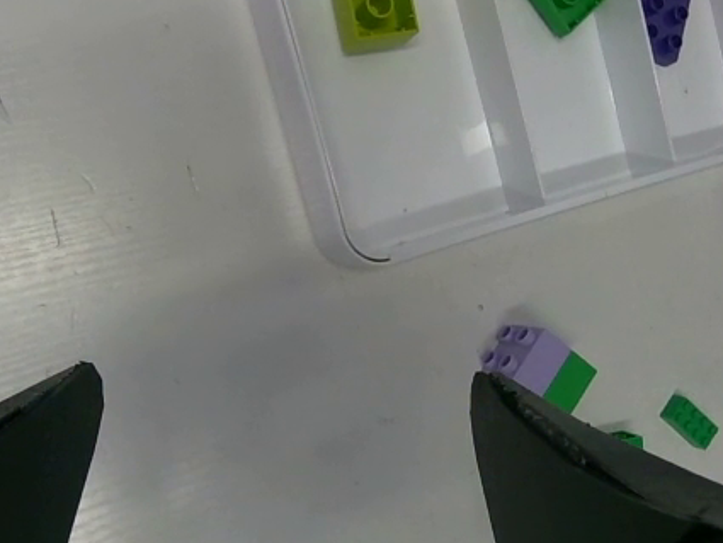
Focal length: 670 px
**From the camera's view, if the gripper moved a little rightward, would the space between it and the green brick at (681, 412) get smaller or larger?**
smaller

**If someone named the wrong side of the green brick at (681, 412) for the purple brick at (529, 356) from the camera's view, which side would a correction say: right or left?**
left

